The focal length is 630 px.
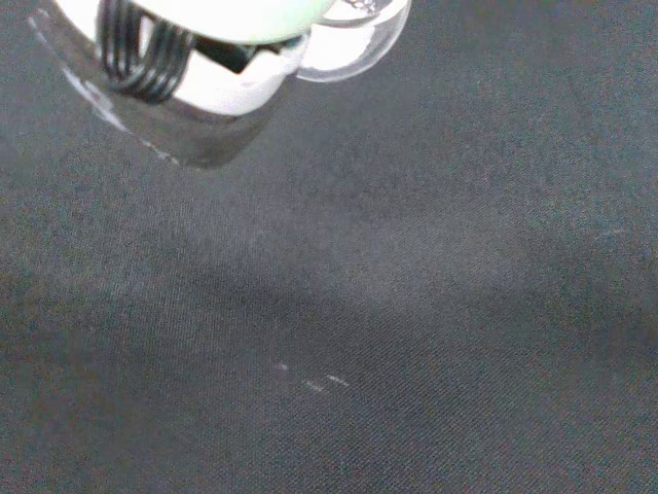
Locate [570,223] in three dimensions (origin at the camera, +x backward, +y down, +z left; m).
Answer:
(-0.203, -0.008, -0.077)

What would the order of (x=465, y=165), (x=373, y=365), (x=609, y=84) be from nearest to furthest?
(x=373, y=365), (x=465, y=165), (x=609, y=84)

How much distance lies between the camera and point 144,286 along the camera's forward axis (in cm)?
17.0

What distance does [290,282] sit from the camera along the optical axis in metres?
0.18

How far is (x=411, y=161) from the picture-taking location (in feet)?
0.69

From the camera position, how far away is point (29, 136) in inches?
7.58

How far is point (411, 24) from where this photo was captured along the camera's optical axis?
25.1 centimetres

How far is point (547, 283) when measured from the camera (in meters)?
0.19

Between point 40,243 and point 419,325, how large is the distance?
10.6 centimetres

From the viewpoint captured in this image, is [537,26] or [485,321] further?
[537,26]

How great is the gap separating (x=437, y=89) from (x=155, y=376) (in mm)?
143

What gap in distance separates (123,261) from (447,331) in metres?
0.09

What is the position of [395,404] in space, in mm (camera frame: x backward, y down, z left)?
(-161, 40, -16)

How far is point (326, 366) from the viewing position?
16.4cm

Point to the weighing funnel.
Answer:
(350, 46)

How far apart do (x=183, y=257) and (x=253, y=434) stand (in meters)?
0.05

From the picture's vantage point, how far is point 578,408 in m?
0.17

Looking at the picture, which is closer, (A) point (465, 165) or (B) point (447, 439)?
(B) point (447, 439)
